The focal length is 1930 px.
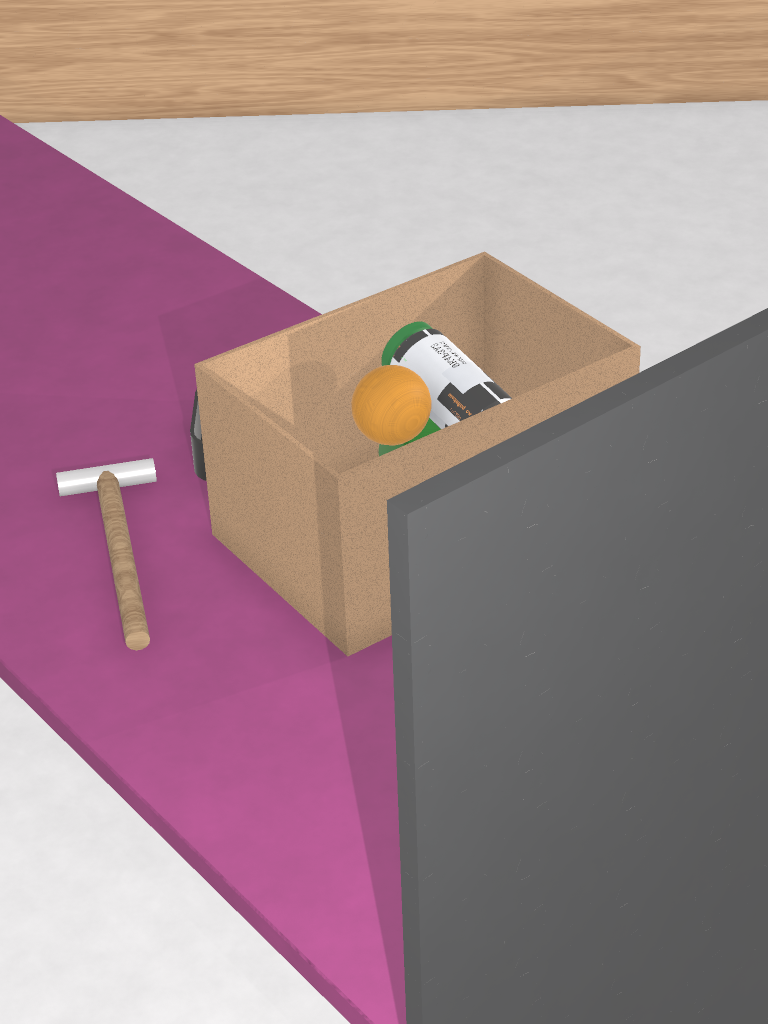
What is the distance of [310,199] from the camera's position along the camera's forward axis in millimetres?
4467

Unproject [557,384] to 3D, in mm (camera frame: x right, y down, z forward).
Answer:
(174, -128, 1937)

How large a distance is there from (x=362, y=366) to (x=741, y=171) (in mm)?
2619

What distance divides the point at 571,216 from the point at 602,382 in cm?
245.0

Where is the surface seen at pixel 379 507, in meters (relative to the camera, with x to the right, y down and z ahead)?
(-0.004, -0.004, 1.866)

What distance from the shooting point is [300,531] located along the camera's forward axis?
1.93 meters

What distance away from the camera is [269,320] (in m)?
2.48

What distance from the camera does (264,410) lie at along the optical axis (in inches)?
81.37

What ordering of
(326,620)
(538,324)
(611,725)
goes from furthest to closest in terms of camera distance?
(538,324) → (326,620) → (611,725)

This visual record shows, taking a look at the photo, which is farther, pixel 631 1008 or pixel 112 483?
pixel 112 483

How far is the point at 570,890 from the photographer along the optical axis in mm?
1522

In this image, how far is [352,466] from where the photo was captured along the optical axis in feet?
7.18

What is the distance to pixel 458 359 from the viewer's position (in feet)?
6.58

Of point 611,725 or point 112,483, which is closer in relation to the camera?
point 611,725

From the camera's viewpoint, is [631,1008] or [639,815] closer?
[639,815]

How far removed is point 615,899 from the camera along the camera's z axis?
1.58 m

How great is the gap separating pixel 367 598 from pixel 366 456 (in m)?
0.31

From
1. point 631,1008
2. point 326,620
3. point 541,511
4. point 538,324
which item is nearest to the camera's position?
point 541,511

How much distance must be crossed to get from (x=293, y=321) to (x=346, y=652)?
0.67 meters

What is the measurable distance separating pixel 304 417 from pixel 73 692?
0.41 metres

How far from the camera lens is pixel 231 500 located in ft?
6.69

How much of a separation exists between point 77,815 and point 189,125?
7.854 ft

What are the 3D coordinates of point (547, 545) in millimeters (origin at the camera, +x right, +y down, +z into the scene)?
(110, 22, 1292)
